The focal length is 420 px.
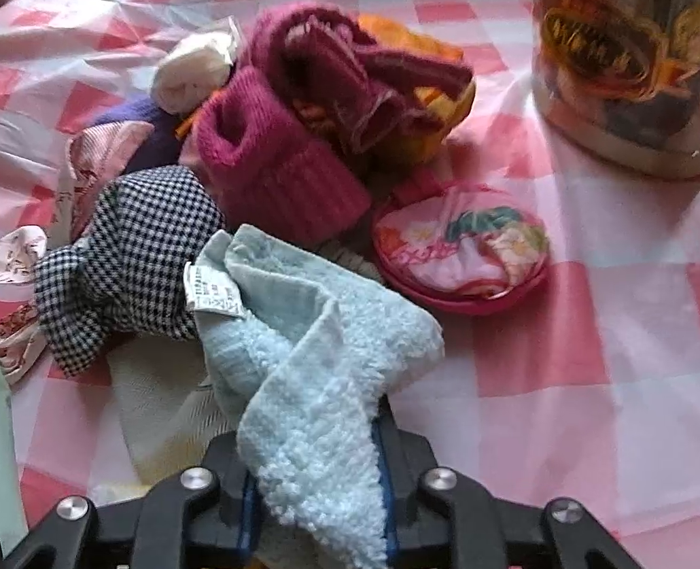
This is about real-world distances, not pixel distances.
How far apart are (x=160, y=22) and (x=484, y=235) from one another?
0.434 metres

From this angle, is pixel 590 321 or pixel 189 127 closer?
pixel 590 321

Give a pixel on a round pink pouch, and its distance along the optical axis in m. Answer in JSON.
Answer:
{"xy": [461, 250], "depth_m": 0.147}

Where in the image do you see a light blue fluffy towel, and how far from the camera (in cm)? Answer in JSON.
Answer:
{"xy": [315, 360], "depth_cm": 8.8}

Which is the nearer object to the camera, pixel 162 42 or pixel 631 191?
pixel 631 191

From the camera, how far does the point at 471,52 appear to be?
0.274 m

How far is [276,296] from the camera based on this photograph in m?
0.106

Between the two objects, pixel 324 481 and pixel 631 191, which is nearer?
pixel 324 481

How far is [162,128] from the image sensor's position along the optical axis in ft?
0.761

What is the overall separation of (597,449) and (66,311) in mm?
219

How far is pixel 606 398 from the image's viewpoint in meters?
0.130

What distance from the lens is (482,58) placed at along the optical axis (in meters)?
0.266

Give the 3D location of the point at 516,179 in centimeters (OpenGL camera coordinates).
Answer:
(8.4, 5.3, -19.4)

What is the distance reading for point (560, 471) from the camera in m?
0.121

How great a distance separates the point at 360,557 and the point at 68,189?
0.213 m

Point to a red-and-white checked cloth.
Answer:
(688, 313)

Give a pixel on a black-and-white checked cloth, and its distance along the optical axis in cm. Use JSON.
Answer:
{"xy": [138, 272], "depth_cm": 15.1}

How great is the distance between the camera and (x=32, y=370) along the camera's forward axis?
19.2cm

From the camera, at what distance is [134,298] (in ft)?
0.495

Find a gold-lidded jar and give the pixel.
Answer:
(648, 40)

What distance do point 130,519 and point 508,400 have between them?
0.125 m

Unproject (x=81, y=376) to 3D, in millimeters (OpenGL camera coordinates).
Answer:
(-140, -48, -183)
